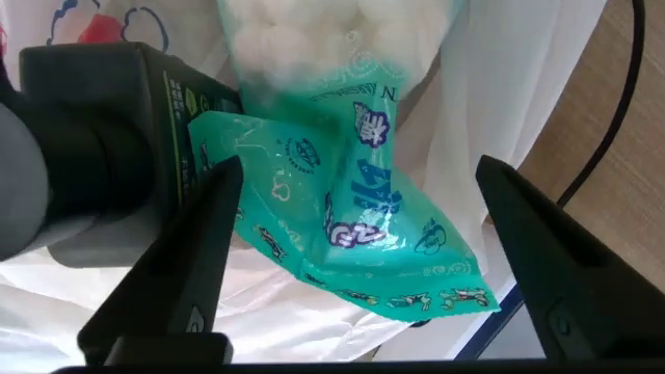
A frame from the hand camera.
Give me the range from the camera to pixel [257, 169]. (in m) About 0.113 metres.
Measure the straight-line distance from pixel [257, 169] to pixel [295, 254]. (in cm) ~3.2 centimetres
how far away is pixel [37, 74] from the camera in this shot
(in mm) Approximately 89 millimetres.
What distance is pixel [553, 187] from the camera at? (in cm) It's roughly 25.6 centimetres from the lens.
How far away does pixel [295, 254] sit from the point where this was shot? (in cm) Pixel [295, 254] sits about 11.9 centimetres away.
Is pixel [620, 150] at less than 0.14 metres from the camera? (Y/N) N
